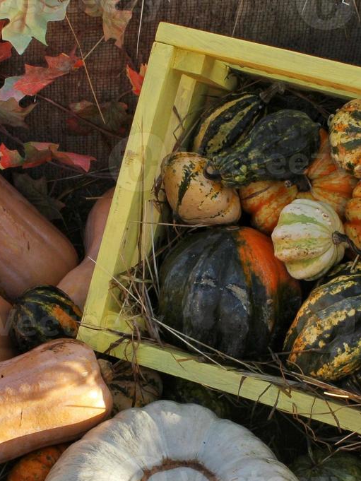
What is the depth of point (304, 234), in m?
2.887
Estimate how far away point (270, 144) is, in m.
2.979
